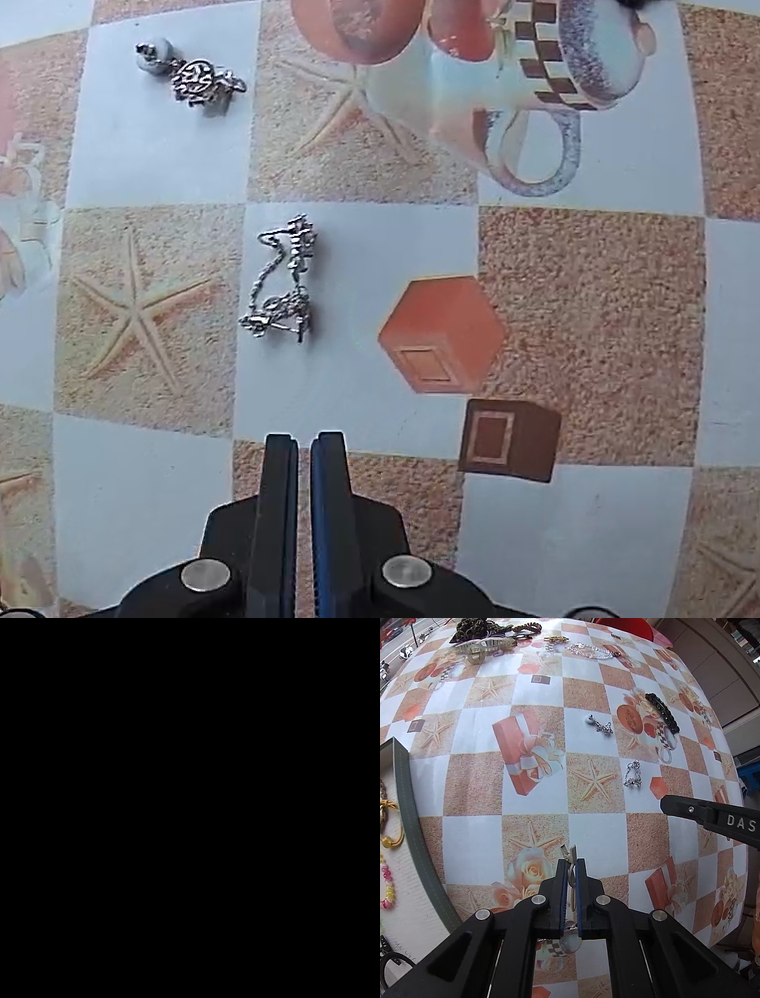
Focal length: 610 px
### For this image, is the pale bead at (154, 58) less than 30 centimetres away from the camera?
Yes

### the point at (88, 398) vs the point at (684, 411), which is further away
The point at (88, 398)

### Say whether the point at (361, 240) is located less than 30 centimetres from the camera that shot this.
Yes

